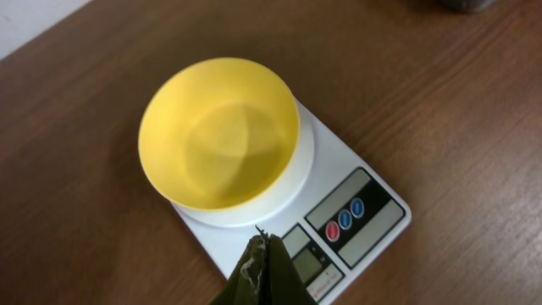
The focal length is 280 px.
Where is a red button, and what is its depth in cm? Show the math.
Pixel: (332, 227)
Endpoints: (332, 220), (332, 241)
Span in pixels = 241 − 220 = 21 px
Physical span ≈ 1.7 cm
Depth = focal length × physical span ÷ span in pixels = 280 × 1.7 ÷ 21 = 22.7 cm
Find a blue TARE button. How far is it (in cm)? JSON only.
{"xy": [356, 206], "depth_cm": 23.0}
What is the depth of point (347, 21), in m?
0.325
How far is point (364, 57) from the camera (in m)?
0.305
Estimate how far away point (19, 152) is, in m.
0.316
